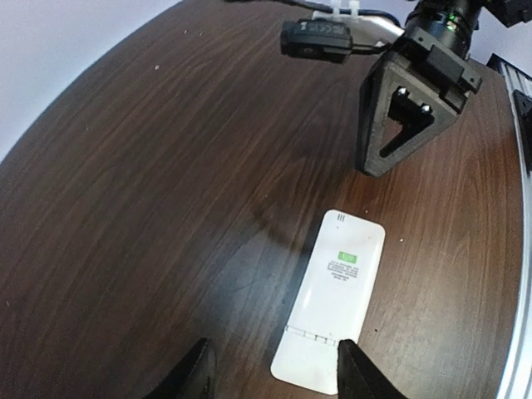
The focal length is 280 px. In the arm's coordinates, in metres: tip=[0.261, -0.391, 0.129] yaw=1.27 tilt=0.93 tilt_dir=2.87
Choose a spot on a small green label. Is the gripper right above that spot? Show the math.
Small green label: pixel (346, 257)
Where the gripper would land: (280, 351)
Gap right in the image ≈ 0.051 m
Gap up in the image ≈ 0.070 m
Image right, in the arm's axes = (cos(yaw), sin(yaw)) = (cos(1.27), sin(1.27)) = (0.296, 0.955)
Image up, in the arm's axes = (-sin(yaw), cos(yaw)) = (-0.955, 0.296)
Move = gap right × image right + gap up × image up = 0.051 × (0.296, 0.955) + 0.070 × (-0.955, 0.296) = (-0.052, 0.069) m
New position = tip + move = (0.261, -0.391) + (-0.052, 0.069) = (0.209, -0.322) m
Length of the move = √((-0.052)² + 0.069²) = 0.086 m
Lined up (within 0.02 m)? 0.086 ≥ 0.02, so no
